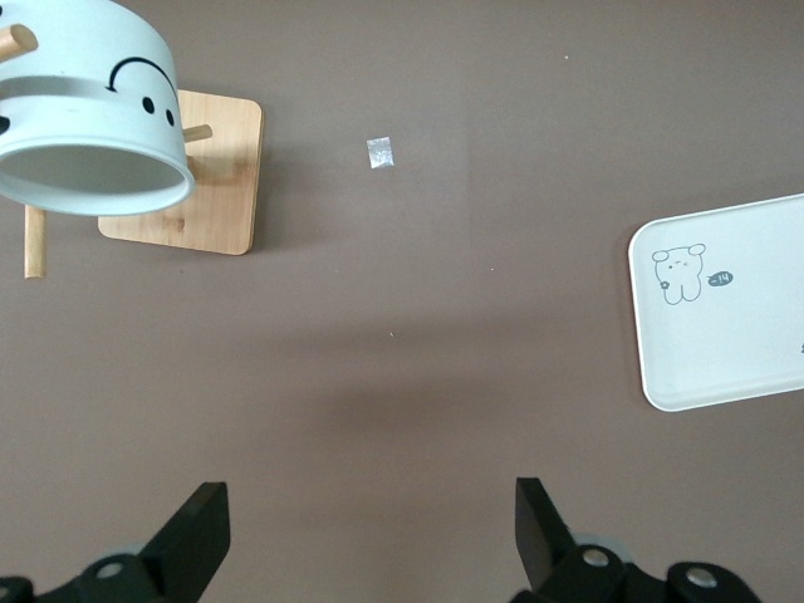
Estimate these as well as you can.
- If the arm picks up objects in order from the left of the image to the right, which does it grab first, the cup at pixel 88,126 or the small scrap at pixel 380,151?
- The cup
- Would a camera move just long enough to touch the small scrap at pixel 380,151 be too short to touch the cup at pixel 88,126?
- No
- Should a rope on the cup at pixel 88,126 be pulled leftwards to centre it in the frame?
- No
